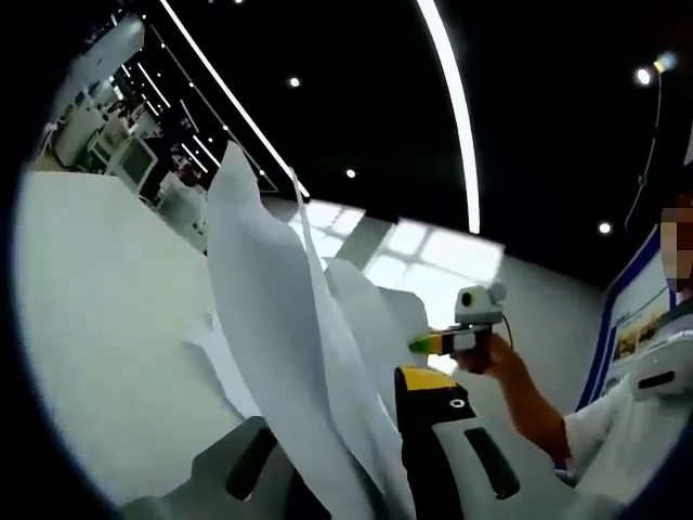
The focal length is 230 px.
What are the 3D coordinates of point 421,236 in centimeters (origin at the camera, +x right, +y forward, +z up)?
(79.6, 330.5, 35.2)

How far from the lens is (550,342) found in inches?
68.97

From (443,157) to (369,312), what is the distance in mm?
2869

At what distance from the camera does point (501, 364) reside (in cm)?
30.9

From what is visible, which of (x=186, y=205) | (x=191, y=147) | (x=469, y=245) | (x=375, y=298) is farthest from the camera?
(x=191, y=147)

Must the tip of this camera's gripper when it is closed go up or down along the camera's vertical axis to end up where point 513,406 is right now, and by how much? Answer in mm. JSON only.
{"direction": "down", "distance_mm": 213}

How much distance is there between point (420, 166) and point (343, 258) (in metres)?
1.837

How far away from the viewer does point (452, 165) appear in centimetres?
261.2

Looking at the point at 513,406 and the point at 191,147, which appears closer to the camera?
the point at 513,406

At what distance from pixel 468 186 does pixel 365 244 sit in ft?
6.361

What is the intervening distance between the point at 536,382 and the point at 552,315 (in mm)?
786

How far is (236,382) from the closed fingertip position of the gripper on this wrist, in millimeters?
166

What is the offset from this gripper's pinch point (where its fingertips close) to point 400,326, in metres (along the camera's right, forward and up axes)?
(0.043, 0.152, -0.032)

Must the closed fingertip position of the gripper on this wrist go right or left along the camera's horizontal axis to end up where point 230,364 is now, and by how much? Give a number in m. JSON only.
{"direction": "left", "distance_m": 0.159}

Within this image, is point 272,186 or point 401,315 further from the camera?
point 272,186

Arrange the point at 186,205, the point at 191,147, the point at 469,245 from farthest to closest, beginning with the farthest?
the point at 191,147 > the point at 469,245 > the point at 186,205

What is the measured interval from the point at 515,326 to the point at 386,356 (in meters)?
2.510

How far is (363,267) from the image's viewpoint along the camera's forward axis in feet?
11.159

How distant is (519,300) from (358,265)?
7.542 ft

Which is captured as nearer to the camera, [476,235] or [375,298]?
[375,298]

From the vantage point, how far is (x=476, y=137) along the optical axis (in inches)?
79.39

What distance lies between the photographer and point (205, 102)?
3.108 m

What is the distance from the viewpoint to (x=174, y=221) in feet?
5.285

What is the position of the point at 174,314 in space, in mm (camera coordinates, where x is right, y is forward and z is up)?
(-241, 202, -68)

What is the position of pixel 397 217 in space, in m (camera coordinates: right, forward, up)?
(0.492, 3.675, 0.708)

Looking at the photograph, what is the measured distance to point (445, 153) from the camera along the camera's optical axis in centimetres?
251.1

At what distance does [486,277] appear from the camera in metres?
2.566
